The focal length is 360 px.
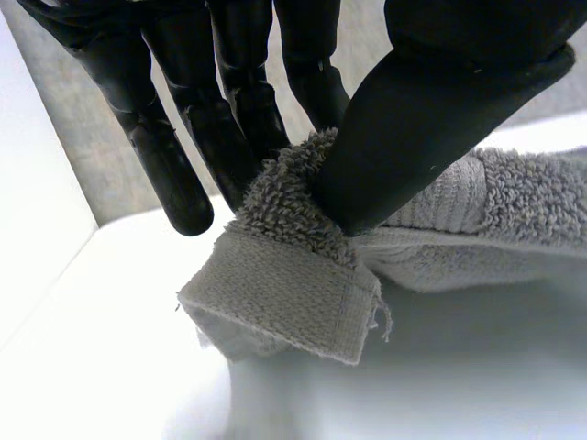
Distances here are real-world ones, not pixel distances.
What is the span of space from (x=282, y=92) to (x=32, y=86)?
1.461ft

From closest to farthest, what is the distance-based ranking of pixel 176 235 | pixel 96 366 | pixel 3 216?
pixel 96 366 < pixel 3 216 < pixel 176 235

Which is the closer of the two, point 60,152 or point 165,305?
point 165,305

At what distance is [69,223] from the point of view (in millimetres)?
625

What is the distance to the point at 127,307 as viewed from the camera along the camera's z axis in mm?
431

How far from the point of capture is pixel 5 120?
1.714 feet

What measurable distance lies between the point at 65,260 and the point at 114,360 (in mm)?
313

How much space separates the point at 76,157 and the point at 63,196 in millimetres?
105

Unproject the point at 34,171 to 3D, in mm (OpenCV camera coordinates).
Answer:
(-409, -81, 562)

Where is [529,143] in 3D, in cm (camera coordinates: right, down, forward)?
(45.9, -15.6, 69.7)

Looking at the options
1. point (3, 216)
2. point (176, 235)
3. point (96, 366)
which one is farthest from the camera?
point (176, 235)

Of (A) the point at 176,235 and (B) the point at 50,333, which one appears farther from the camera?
(A) the point at 176,235

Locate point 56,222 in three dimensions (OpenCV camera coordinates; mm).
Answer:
(-391, -1, 586)

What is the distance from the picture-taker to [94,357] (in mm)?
361

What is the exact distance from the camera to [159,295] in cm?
44.2

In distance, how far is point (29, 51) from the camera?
0.618m

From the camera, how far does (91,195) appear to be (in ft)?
2.387

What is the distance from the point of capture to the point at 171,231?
634 mm

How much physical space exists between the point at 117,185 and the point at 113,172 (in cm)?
2.7

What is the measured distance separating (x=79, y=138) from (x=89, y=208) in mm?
137

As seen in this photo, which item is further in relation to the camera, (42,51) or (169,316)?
(42,51)

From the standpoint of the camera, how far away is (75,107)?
666 millimetres

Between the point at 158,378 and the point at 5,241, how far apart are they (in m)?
0.309
